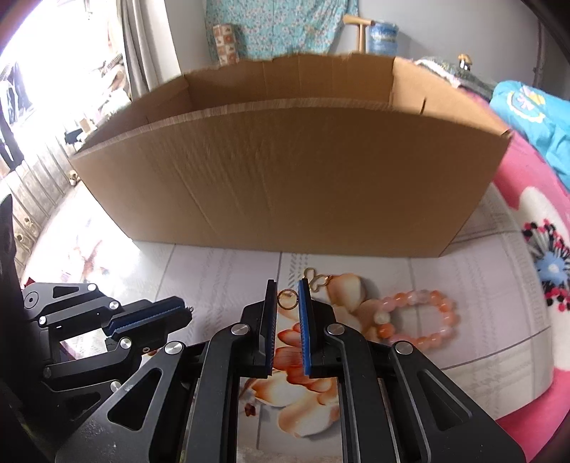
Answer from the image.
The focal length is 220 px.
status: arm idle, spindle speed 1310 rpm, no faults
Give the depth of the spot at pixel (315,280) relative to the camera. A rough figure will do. Roughly 17cm
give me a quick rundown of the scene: A brown cardboard box sits on a pale surface with a printed design, with an orange beaded loop and a couple of small gold-coloured pieces in front of it. Black gripper parts come in from the bottom and left. Pink patterned fabric shows around the surface, with blue patterned fabric further back.
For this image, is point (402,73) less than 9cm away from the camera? No
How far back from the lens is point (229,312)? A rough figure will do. Roughly 16cm
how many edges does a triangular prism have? 9 edges
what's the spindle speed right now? 1310 rpm
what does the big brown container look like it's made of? It looks like it's made of cardboard.
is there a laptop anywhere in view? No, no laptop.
